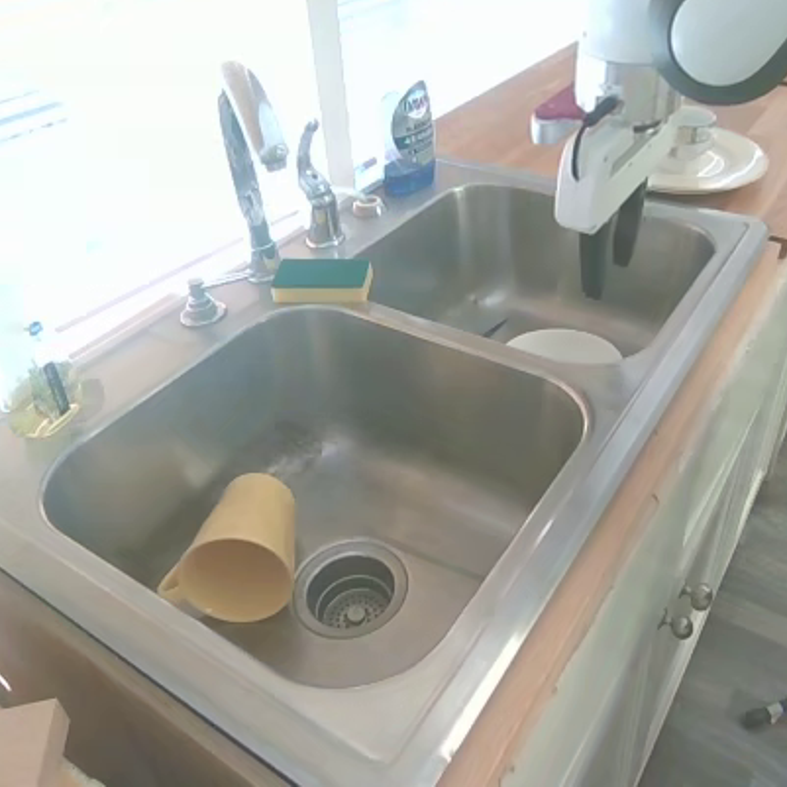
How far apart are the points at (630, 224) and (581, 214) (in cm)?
15.4
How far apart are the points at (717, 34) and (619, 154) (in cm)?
16.9
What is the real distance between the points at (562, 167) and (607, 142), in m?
0.040
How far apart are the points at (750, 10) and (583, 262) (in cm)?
28.8
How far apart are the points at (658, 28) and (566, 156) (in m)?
0.131
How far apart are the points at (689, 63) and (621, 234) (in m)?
0.289
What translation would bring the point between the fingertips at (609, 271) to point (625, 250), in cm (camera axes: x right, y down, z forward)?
1.9, -2.3, 1.9
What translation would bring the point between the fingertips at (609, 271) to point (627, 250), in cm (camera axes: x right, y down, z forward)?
2.1, -2.3, 1.7
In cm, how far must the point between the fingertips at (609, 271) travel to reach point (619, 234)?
4.2
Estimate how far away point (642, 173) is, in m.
0.704
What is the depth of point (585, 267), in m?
0.719
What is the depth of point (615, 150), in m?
0.622
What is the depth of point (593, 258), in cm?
70.5
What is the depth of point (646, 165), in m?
0.708
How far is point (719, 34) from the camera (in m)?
0.480
